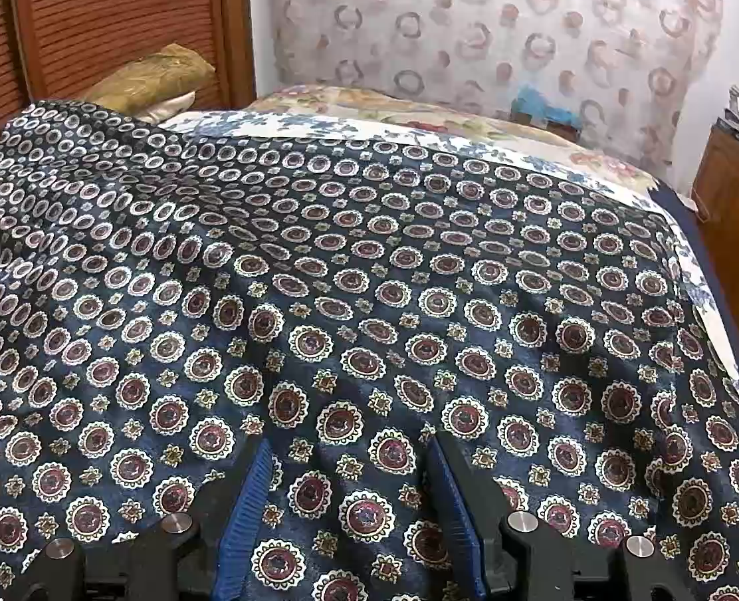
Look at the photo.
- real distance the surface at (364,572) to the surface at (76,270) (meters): 0.193
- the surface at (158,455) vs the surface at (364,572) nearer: surface at (364,572)
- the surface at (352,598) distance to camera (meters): 0.079
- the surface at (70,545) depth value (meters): 0.054
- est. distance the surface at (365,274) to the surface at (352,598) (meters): 0.128
